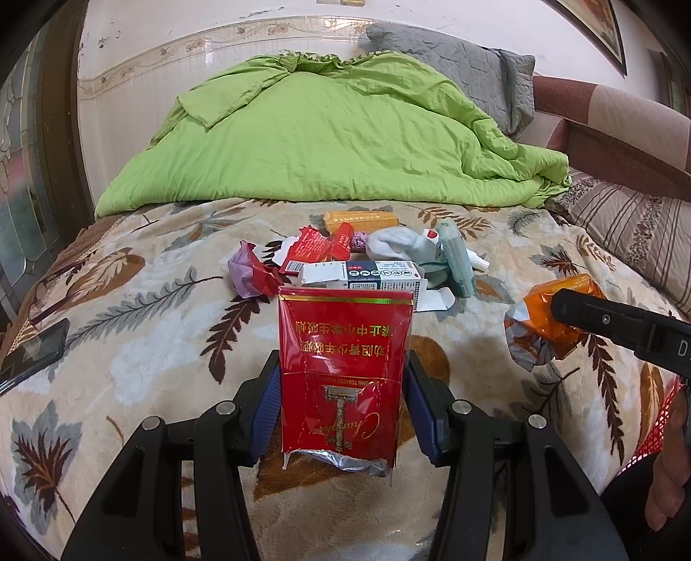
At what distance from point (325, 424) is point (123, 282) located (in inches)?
13.06

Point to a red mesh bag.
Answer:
[654, 441]

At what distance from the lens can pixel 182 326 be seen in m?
0.207

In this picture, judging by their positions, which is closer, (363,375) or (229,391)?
(363,375)

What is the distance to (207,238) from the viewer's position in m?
0.310

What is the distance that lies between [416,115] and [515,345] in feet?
2.163

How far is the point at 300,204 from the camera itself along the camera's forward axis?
483mm

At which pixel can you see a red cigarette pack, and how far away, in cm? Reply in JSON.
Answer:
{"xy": [343, 367], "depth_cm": 9.6}

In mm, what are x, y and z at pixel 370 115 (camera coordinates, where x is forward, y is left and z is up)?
(548, -64, 419)

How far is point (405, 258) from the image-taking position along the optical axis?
280 millimetres

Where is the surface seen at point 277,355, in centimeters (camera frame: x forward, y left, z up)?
(10.5, 2.7, -2.8)

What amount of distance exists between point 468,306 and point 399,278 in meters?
0.086

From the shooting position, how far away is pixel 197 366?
174mm

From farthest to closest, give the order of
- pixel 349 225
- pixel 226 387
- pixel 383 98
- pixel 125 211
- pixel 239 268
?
pixel 383 98 > pixel 125 211 > pixel 349 225 > pixel 239 268 > pixel 226 387

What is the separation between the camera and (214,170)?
1.465 feet

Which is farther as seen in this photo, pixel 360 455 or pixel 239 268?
pixel 239 268

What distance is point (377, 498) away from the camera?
4.32 inches

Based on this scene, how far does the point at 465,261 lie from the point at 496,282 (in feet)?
0.247

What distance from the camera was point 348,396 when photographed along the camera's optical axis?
0.095m
